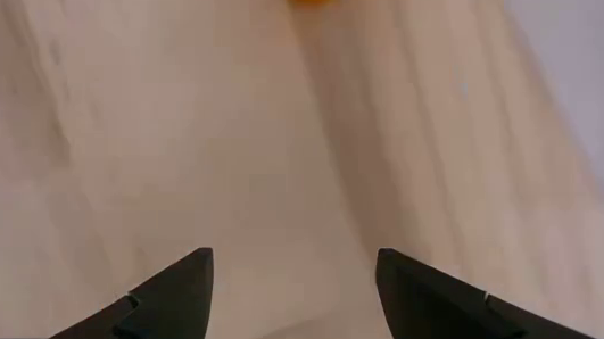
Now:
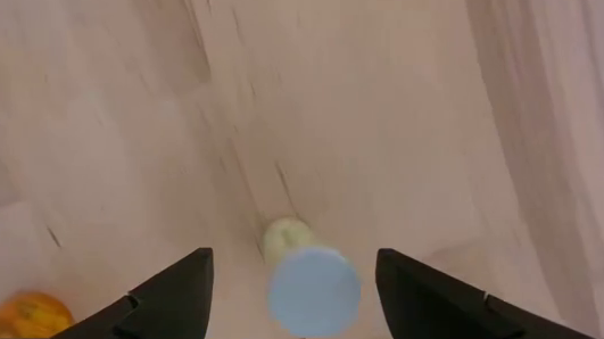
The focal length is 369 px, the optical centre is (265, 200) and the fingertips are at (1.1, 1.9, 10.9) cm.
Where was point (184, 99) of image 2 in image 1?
[43, 182]
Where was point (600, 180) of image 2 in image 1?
[441, 255]
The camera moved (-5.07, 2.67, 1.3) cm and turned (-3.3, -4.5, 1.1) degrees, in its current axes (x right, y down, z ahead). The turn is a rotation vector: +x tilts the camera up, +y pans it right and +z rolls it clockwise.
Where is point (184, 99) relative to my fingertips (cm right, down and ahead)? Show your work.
In image 1: (43, 182)
Lens distortion: small
Corrected for the turn = (43, 182) rotated by (3.3, 4.5, -1.1) degrees = (79, 166)
Disparity in x = 79 - 184 = -105 px
Pixels from centre = 79 - 265 = -186 px
Depth = (focal length · move right - pixels from centre · move ahead) / disparity = (369 · (-5.07) - (-186) · 1.3) / (-105) = (-1870.83 - (-241.8)) / (-105) = -1629.03 / (-105) = 15.5 cm
Right of the camera = (x - centre x) · depth / focal length = (184 - 265) · 15.5 / 369 = -3.4 cm
Down from the camera = (y - centre y) · depth / focal length = (99 - 200) · 15.5 / 369 = -4.2 cm
From the fingertips = (right, down, depth) - fingertips = (-3.4, -4.2, 15.5) - (1.1, 1.9, 10.9) = (-4.5, -6.1, 4.6) cm
If I closed now, would that point be between the fingertips? no
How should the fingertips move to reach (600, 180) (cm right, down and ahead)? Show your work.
In image 1: (441, 255)
Lens distortion: small
Corrected for the turn = (441, 255) rotated by (3.3, 4.5, -1.1) degrees = (478, 231)
Disparity in x = 478 - 600 = -122 px
Pixels from centre = 478 - 265 = 213 px
Depth = (focal length · move right - pixels from centre · move ahead) / disparity = (369 · (-5.07) - 213 · 1.3) / (-122) = (-1870.83 - 276.9) / (-122) = -2147.73 / (-122) = 17.6 cm
Right of the camera ≈ 16.2 cm
Down from the camera ≈ -1.0 cm
From the fingertips = (right, down, depth) - fingertips = (16.2, -1.0, 17.6) - (1.1, 1.9, 10.9) = (15.1, -2.9, 6.7) cm
If I closed now, would that point be between the fingertips? no
